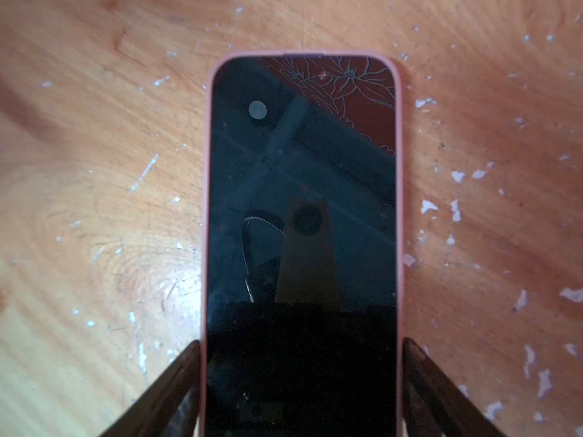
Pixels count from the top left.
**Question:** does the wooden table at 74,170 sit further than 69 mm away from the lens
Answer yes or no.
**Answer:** Yes

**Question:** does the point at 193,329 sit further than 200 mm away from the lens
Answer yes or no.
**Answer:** No

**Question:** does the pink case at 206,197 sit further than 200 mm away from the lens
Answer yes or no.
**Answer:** No

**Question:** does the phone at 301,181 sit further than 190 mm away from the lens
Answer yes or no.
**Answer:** No

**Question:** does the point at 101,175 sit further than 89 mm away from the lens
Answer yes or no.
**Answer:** Yes

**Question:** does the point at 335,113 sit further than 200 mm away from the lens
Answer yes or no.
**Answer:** No

